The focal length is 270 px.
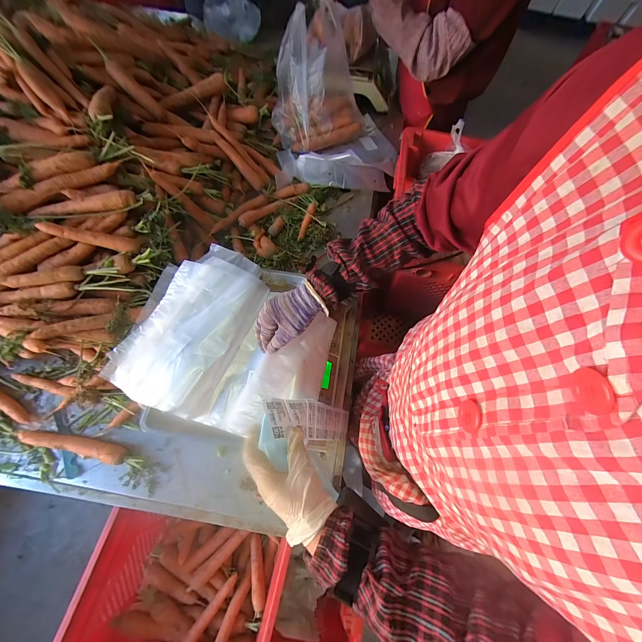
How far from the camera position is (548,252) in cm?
18.4

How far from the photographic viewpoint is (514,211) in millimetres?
239

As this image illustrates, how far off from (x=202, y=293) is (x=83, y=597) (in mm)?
765

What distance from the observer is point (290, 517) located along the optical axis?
0.983ft

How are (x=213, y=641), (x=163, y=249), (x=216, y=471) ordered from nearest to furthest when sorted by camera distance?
(x=216, y=471), (x=163, y=249), (x=213, y=641)

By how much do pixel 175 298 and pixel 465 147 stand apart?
76.1 centimetres

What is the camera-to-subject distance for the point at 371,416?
0.47 meters

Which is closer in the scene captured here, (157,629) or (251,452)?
(251,452)

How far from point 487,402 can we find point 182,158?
82.4 centimetres

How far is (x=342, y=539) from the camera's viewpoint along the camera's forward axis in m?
0.28

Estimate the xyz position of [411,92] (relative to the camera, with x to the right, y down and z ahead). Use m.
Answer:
(0.266, -0.672, 0.796)

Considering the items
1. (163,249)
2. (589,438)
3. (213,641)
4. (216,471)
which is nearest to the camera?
(589,438)

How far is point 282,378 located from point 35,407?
1.793 feet

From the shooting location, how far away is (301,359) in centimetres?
48.7

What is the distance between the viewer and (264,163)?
768mm

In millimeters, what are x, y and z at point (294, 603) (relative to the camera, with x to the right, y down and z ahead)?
(-86, 908, 871)

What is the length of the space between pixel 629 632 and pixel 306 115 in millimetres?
993

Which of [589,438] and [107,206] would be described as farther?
[107,206]

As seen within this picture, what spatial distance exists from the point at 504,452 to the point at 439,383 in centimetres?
7.1

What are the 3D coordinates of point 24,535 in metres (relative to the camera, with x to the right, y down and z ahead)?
(-1.229, 0.889, 1.124)

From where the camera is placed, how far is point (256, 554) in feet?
2.52

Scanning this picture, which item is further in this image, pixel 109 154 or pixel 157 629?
pixel 157 629

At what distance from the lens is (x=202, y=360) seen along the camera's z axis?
0.47 meters
